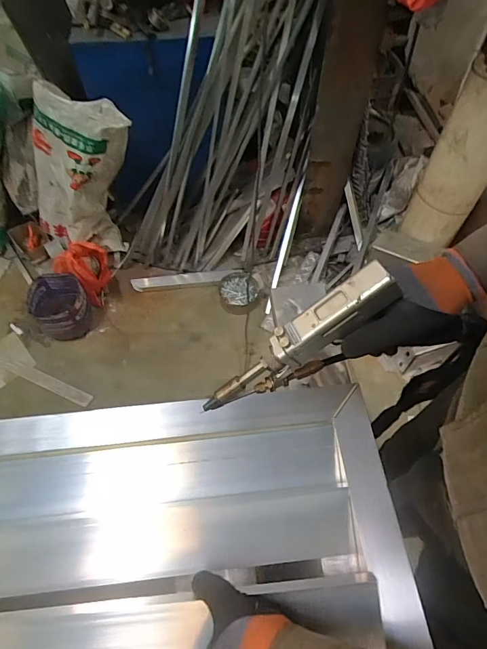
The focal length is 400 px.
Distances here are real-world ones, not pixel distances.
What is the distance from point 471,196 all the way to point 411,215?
0.639 feet

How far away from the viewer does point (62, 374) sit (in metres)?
1.462

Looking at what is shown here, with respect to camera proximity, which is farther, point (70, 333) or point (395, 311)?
point (70, 333)

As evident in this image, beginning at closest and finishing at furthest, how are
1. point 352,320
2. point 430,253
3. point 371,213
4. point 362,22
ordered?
1. point 352,320
2. point 362,22
3. point 430,253
4. point 371,213

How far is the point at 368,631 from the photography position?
0.414 m

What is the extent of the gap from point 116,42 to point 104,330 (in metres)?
0.982

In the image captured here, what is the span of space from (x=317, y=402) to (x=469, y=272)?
263 mm

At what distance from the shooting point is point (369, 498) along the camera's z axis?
1.840 ft

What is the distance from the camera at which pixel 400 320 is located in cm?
39.6

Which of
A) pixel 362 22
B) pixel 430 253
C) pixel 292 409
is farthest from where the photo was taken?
pixel 430 253

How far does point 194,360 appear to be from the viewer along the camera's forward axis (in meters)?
1.516

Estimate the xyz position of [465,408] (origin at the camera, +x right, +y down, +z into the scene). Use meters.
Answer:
(0.157, 0.060, 0.281)

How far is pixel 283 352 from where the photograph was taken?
0.401 metres

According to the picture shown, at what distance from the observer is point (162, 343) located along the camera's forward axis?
154.6 cm

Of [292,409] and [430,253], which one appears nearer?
[292,409]

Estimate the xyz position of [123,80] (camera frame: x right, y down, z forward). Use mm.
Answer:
(-447, -912, 1482)

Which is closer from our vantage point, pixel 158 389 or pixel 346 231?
pixel 158 389

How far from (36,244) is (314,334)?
168.1cm

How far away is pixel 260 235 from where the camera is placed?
174.0cm

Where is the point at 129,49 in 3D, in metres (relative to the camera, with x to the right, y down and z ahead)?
(-0.377, -0.915, 1.318)

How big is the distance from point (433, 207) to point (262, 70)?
83.8 cm

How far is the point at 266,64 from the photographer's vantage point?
150.6 cm

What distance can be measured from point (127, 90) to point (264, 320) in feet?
3.434
